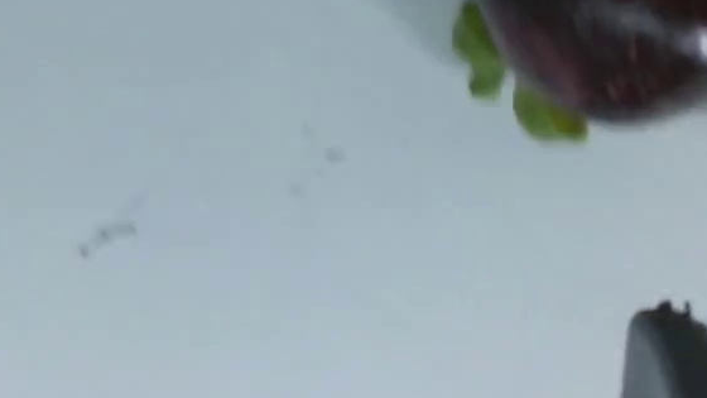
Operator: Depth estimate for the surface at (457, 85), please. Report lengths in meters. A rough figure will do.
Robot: Roughly 0.28 meters.
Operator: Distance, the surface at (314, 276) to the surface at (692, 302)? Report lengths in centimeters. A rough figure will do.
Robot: I get 9 centimeters.
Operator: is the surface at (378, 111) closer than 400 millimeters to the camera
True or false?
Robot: true
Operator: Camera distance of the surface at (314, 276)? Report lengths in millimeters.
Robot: About 292 millimeters.
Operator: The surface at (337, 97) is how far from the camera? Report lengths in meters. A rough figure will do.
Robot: Maybe 0.28 meters.
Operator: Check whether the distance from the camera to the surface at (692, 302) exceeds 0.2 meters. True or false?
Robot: true
